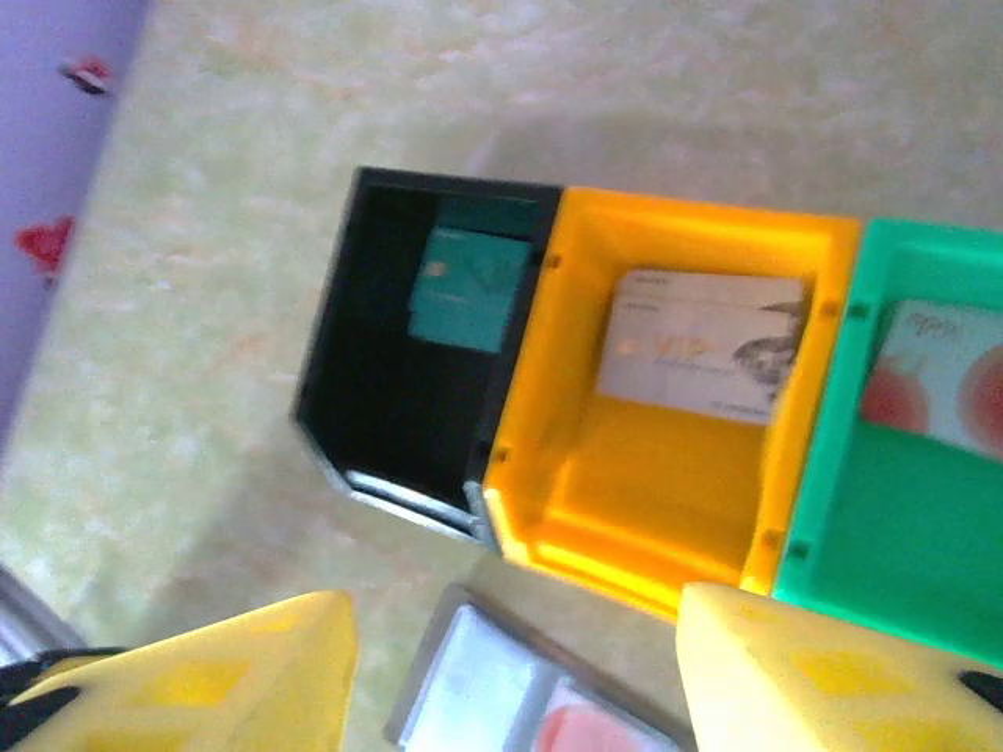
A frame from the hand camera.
(1) A horizontal scan of the image sees the grey card at x=706, y=348 before the teal card at x=467, y=290. At which edge, right or left, does the scan finish?
Solution: left
(2) From the camera's view, to catch the grey card at x=706, y=348 before it topples sideways into the teal card at x=467, y=290, put the support on its left or right side?
Solution: left
